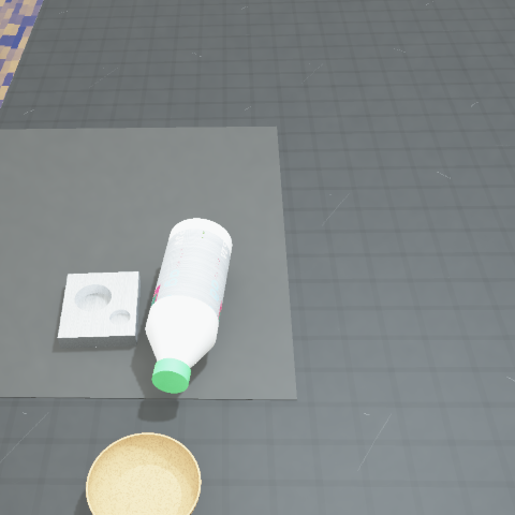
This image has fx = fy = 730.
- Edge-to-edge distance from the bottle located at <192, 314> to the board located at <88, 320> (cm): 1.5
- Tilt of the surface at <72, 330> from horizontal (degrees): 1
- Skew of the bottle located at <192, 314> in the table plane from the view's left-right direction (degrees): 85
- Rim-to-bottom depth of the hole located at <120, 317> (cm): 0.6
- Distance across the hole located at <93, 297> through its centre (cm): 3.5
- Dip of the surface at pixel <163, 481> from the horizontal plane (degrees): 0
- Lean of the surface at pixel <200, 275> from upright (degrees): 68
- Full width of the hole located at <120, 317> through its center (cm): 1.9
